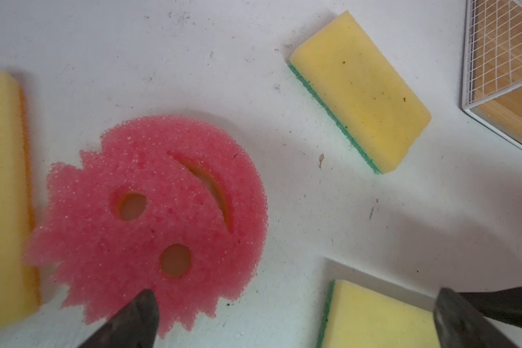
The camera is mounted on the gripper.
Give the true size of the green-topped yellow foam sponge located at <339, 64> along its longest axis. 11.3 centimeters end to end.
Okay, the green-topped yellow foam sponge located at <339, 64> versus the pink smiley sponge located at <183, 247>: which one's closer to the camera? The nearer one is the pink smiley sponge.
